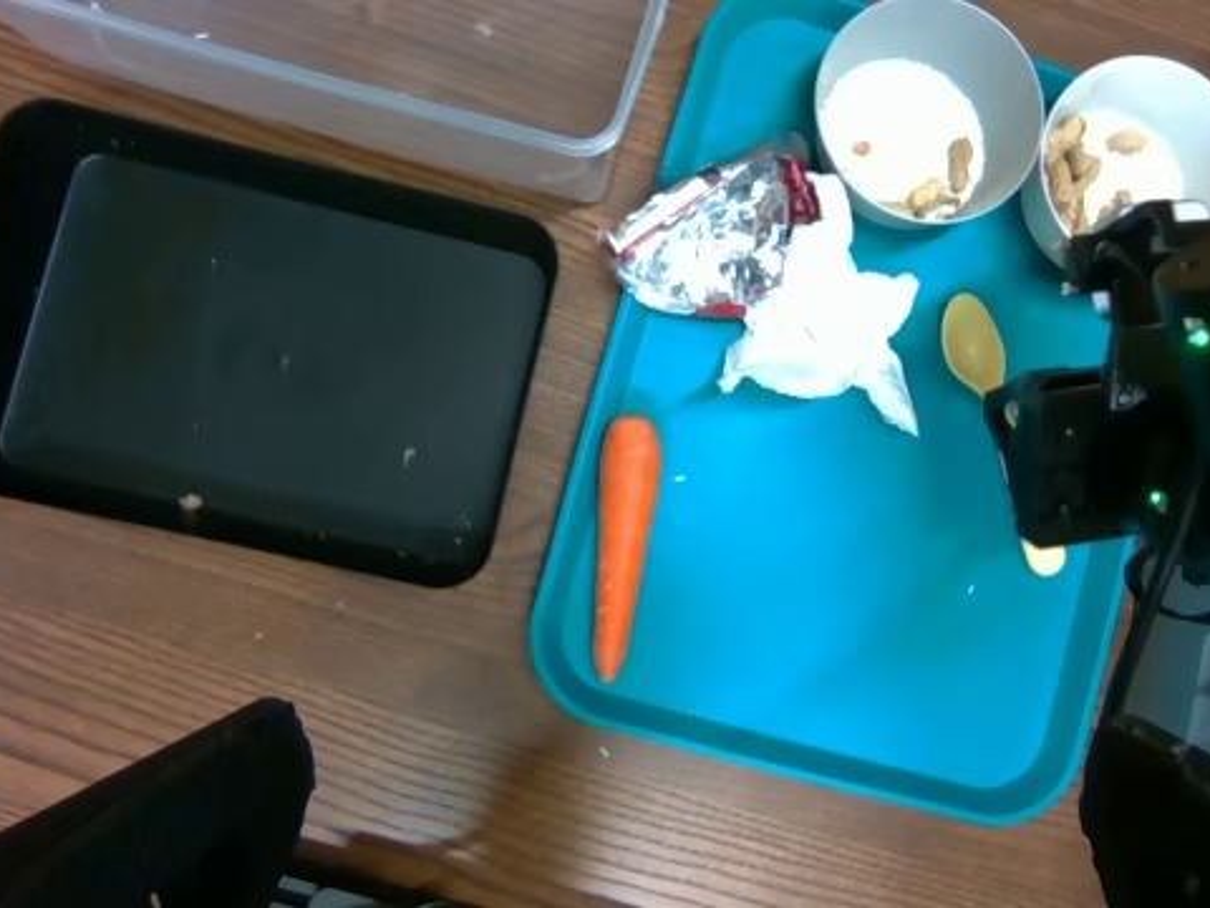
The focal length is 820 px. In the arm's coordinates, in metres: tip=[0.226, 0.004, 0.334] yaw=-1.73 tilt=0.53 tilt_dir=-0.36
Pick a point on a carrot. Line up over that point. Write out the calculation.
Carrot: pixel (623, 538)
Where the gripper would land: (622, 560)
Error right in the image ≈ 0.000 m
Error up in the image ≈ 0.011 m
Image right, in the arm's axes = (cos(yaw), sin(yaw)) = (cos(-1.73), sin(-1.73)) = (-0.159, -0.987)
Image up, in the arm's axes = (-sin(yaw), cos(yaw)) = (0.987, -0.159)
Move = error right × image right + error up × image up = 0.000 × (-0.159, -0.987) + 0.011 × (0.987, -0.159) = (0.011, -0.002) m
New position = tip + move = (0.226, 0.004) + (0.011, -0.002) = (0.237, 0.002) m
Distance to move = √(0.011² + (-0.002)²) = 0.011 m
Lined up before the move (within 0.02 m)? 0.011 < 0.02, so yes
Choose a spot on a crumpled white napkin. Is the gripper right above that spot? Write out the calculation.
Crumpled white napkin: pixel (828, 329)
Where the gripper would land: (622, 560)
Error right in the image ≈ 0.103 m
Error up in the image ≈ 0.119 m
Image right, in the arm's axes = (cos(yaw), sin(yaw)) = (cos(-1.73), sin(-1.73)) = (-0.159, -0.987)
Image up, in the arm's axes = (-sin(yaw), cos(yaw)) = (0.987, -0.159)
Move = error right × image right + error up × image up = 0.103 × (-0.159, -0.987) + 0.119 × (0.987, -0.159) = (0.101, -0.121) m
New position = tip + move = (0.226, 0.004) + (0.101, -0.121) = (0.327, -0.117) m
Distance to move = √(0.101² + (-0.121)²) = 0.158 m
Lined up (within 0.02 m)? 0.158 ≥ 0.02, so no
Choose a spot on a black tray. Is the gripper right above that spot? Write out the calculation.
Black tray: pixel (243, 341)
Where the gripper would land: (622, 560)
Error right in the image ≈ -0.196 m
Error up in the image ≈ 0.110 m
Image right, in the arm's axes = (cos(yaw), sin(yaw)) = (cos(-1.73), sin(-1.73)) = (-0.159, -0.987)
Image up, in the arm's axes = (-sin(yaw), cos(yaw)) = (0.987, -0.159)
Move = error right × image right + error up × image up = -0.196 × (-0.159, -0.987) + 0.110 × (0.987, -0.159) = (0.140, 0.176) m
New position = tip + move = (0.226, 0.004) + (0.140, 0.176) = (0.366, 0.180) m
Distance to move = √(0.140² + 0.176²) = 0.225 m
Lined up (within 0.02 m)? 0.225 ≥ 0.02, so no
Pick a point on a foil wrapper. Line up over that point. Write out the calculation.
Foil wrapper: pixel (717, 228)
Where the gripper would land: (622, 560)
Error right in the image ≈ 0.045 m
Error up in the image ≈ 0.167 m
Image right, in the arm's axes = (cos(yaw), sin(yaw)) = (cos(-1.73), sin(-1.73)) = (-0.159, -0.987)
Image up, in the arm's axes = (-sin(yaw), cos(yaw)) = (0.987, -0.159)
Move = error right × image right + error up × image up = 0.045 × (-0.159, -0.987) + 0.167 × (0.987, -0.159) = (0.158, -0.071) m
New position = tip + move = (0.226, 0.004) + (0.158, -0.071) = (0.384, -0.067) m
Distance to move = √(0.158² + (-0.071)²) = 0.173 m
Lined up before the move (within 0.02 m)? 0.173 ≥ 0.02, so no
